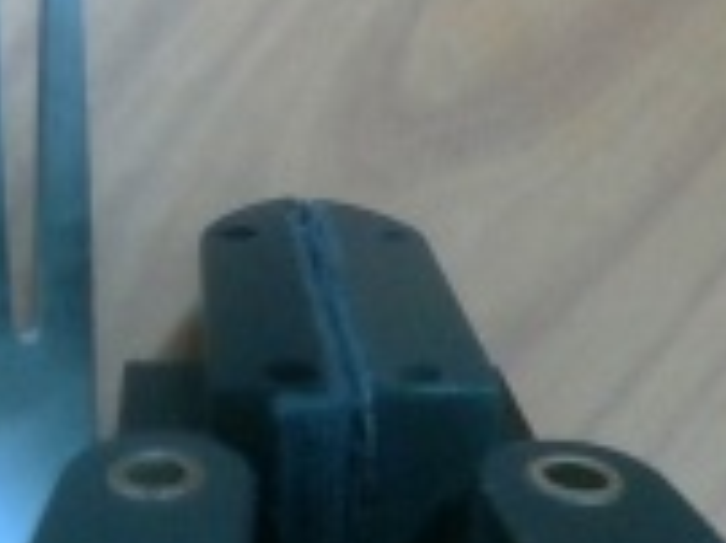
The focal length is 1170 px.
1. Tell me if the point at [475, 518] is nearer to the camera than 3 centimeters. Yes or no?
No.
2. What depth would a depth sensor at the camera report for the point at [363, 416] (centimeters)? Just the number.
8.0
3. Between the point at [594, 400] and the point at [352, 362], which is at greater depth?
point at [594, 400]
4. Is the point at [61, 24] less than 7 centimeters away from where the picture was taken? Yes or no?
No.
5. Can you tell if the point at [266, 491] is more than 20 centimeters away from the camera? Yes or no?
No.
